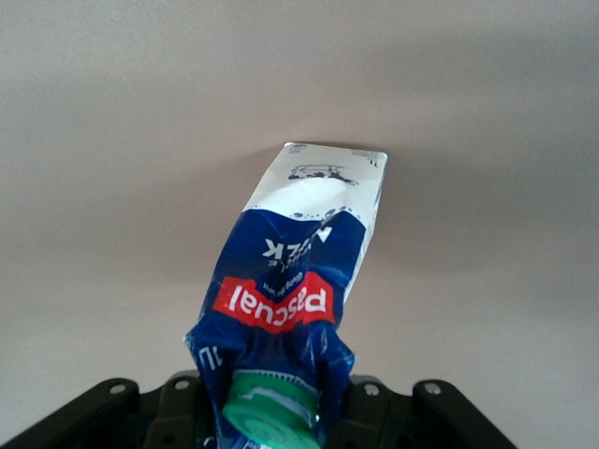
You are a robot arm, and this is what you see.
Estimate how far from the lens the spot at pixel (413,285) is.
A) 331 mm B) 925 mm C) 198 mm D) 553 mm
A) 331 mm
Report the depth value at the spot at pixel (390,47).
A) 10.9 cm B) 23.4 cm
B) 23.4 cm
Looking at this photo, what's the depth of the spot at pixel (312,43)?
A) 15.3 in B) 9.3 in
B) 9.3 in
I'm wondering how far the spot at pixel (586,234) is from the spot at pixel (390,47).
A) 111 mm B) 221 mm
B) 221 mm
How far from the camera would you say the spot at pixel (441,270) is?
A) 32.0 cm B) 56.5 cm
A) 32.0 cm
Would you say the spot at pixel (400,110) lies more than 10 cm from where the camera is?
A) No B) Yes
B) Yes
